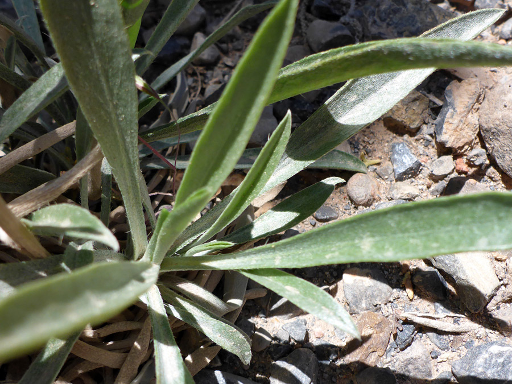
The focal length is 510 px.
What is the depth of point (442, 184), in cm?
15.0
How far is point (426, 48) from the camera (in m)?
0.087
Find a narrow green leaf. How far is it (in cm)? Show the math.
Location: (366, 101)
Opposite edges: (265, 188), (492, 9)
Apparent size = sqrt((492 - 265)**2 + (188 - 9)**2) = 289 px
Actual size ~ 6.8 cm
Depth = focal length * actual size / apparent size = 510 * 6.8 / 289 = 12.0 cm
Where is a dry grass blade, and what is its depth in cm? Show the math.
Location: (54, 186)
Opposite edges: (14, 213), (102, 154)
Apparent size = sqrt((102 - 14)**2 + (213 - 154)**2) = 106 px
Actual size ~ 2.2 cm
Depth = focal length * actual size / apparent size = 510 * 2.2 / 106 = 10.6 cm
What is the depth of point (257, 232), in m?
0.121
